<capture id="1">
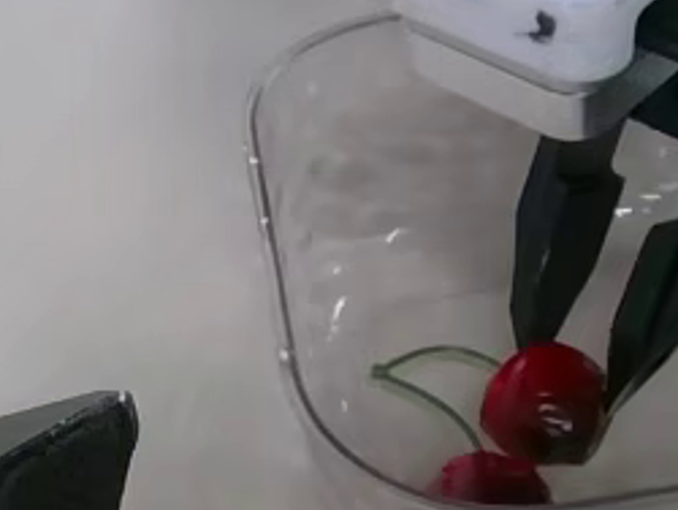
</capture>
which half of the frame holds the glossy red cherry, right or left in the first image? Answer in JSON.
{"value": "right"}
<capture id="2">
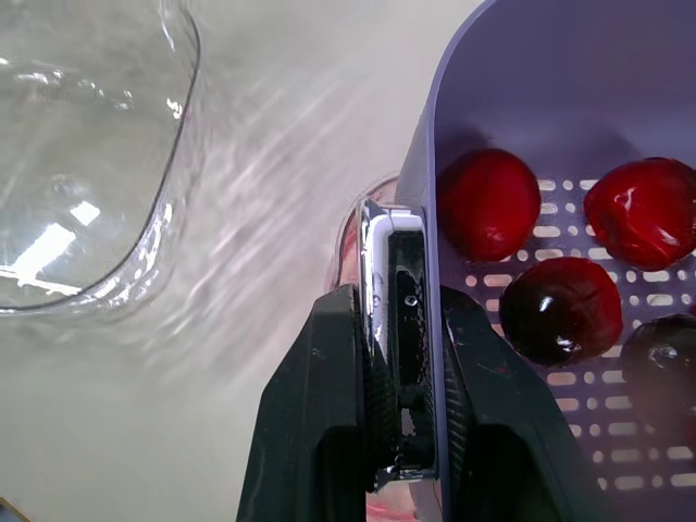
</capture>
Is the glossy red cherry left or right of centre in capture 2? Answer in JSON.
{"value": "right"}
